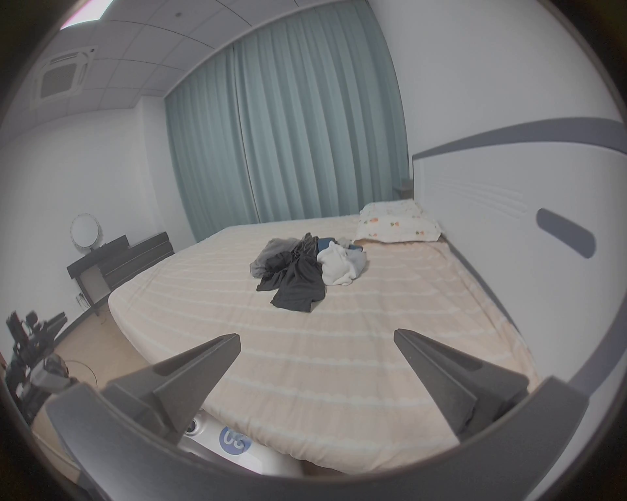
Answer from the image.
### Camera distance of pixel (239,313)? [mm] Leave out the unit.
498

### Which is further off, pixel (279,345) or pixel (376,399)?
pixel (279,345)

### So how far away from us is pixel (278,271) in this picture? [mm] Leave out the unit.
679

